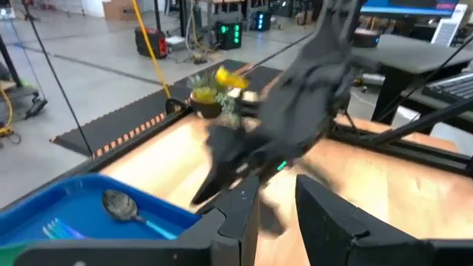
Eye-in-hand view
Input: Seen from the wrist camera, if the arm fetches the spoon at 120,205 and brings it back to the gripper's starting point, is the trip out a move to the left?
Output: yes
Input: To place a caption next to the fork at 57,230 outside the gap between the fork at 57,230 and the gripper, should it sit to the left or right of the fork at 57,230?
Output: left
Input: If the gripper must move away from the spoon at 120,205, should it shift right or left in this view?
Output: right
